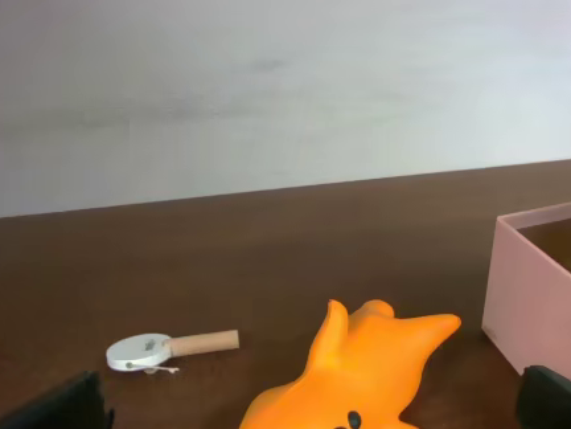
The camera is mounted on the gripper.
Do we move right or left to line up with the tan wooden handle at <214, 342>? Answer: left
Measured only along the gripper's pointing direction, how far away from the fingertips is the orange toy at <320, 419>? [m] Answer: 0.08 m
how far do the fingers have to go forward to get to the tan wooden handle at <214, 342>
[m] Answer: 0.20 m
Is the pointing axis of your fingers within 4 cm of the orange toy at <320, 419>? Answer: no
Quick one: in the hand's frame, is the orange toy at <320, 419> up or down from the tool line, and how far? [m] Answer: down by 0.10 m
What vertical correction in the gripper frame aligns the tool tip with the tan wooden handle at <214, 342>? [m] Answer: down by 0.15 m
